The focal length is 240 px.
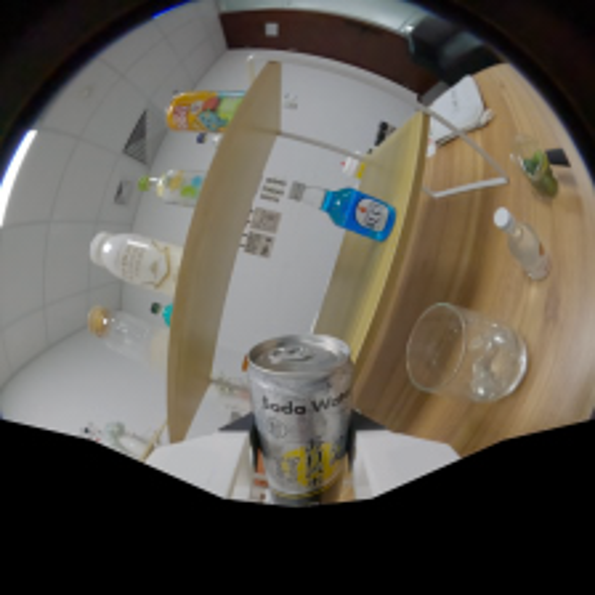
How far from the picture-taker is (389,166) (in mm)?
231

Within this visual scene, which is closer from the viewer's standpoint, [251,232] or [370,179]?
[370,179]

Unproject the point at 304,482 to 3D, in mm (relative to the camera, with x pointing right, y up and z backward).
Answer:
(3, -90, -87)

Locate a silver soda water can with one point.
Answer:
(301, 415)

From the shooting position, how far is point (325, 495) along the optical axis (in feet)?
0.303

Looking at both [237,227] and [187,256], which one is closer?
[187,256]

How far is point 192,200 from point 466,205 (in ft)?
1.245

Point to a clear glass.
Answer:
[466,354]

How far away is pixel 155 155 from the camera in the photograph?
168.6 centimetres

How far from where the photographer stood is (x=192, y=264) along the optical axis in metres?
0.176

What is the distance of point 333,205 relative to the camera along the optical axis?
0.195m

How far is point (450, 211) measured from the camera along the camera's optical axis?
0.315m

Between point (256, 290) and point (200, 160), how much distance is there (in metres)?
1.373

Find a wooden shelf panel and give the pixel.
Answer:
[224, 253]

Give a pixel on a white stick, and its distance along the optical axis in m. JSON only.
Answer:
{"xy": [468, 187], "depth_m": 0.258}

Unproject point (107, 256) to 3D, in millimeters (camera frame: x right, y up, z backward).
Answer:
(-204, 46, -182)

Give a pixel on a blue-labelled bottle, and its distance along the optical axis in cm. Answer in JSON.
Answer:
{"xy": [362, 211], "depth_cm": 18.8}

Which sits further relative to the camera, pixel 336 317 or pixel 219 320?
pixel 219 320

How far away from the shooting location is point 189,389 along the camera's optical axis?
251 millimetres

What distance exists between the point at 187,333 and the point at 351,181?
2099 mm

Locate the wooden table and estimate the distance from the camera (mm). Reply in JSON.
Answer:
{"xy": [444, 253], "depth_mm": 320}

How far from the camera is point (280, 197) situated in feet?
6.177

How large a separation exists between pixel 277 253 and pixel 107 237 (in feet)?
5.990
